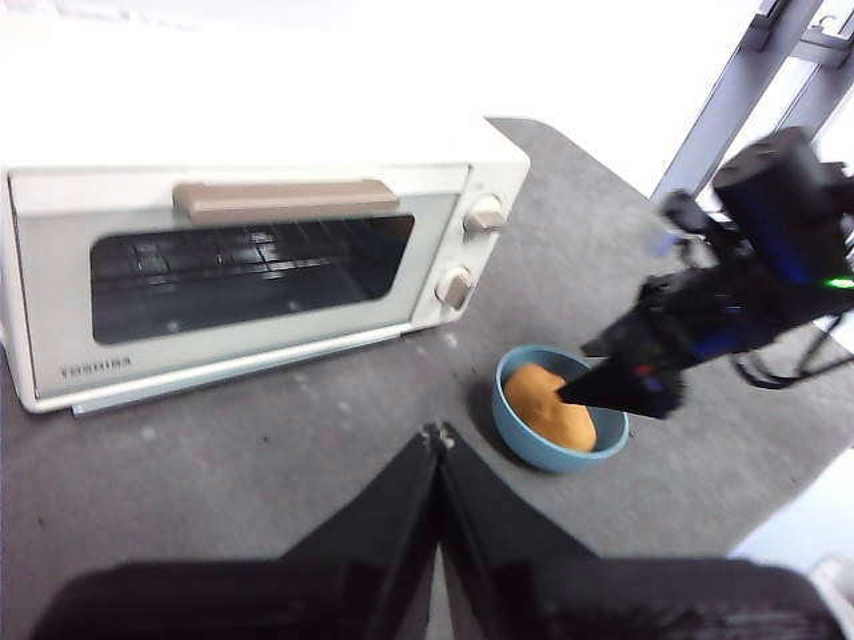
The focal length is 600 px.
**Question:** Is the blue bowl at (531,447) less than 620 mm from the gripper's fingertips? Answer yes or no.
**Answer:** Yes

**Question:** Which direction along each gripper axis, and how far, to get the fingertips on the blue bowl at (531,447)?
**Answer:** Right 75 mm; down 194 mm; forward 314 mm

